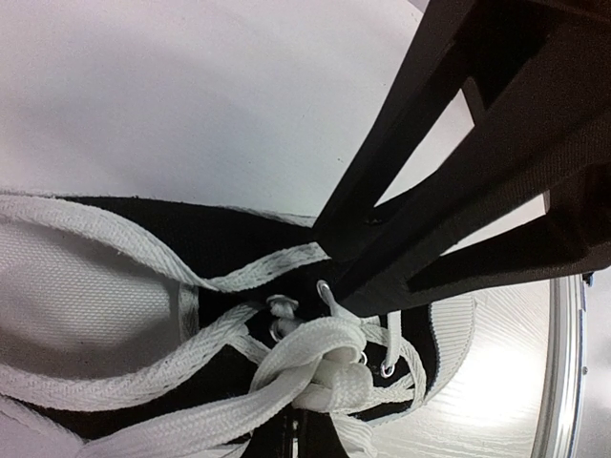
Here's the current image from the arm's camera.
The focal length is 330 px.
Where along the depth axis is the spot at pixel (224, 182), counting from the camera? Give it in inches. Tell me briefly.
6 inches, roughly.
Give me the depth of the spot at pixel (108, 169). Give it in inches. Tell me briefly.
Approximately 5 inches.
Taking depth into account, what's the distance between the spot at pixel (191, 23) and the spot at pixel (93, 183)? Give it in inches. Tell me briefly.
5 inches or so.
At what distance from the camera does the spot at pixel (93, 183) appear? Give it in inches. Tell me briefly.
5 inches, roughly.
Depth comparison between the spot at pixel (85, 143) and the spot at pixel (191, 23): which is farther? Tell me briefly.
The spot at pixel (191, 23) is more distant.
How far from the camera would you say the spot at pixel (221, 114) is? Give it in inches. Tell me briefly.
It's 7 inches away.
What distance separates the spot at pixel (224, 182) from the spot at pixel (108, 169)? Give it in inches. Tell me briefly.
Best guess: 2 inches.
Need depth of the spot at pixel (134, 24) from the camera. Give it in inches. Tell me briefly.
It's 7 inches away.
